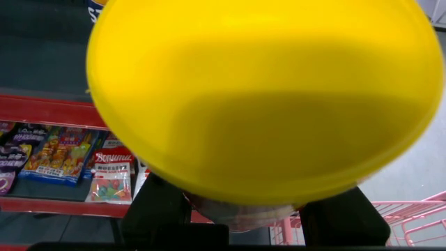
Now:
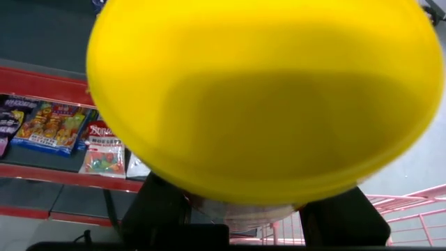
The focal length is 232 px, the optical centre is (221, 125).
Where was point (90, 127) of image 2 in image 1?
[96, 154]
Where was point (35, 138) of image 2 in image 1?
[42, 169]
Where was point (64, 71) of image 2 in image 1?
[69, 94]
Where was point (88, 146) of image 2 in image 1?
[94, 174]
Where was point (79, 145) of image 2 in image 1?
[85, 174]
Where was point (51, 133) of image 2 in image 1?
[58, 163]
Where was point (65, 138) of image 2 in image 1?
[71, 167]
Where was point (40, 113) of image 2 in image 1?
[47, 145]
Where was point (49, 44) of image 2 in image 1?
[56, 71]
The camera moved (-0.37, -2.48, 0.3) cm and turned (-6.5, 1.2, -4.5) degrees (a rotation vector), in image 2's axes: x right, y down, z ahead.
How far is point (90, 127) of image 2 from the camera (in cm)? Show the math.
Match in image 1: (96, 154)
Lens distortion: small
Without the rotation = (96, 154) rotated by (6.5, -1.2, 4.5) degrees = (89, 118)
Parallax in y = 118 - 127 = -9 px, too small to triangulate
Estimated depth ≈ 70.3 cm
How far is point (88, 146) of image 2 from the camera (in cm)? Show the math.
Match in image 1: (94, 174)
Lens distortion: small
Without the rotation = (94, 174) rotated by (6.5, -1.2, 4.5) degrees = (87, 137)
Parallax in y = 137 - 146 = -9 px, too small to triangulate
Estimated depth ≈ 68.3 cm
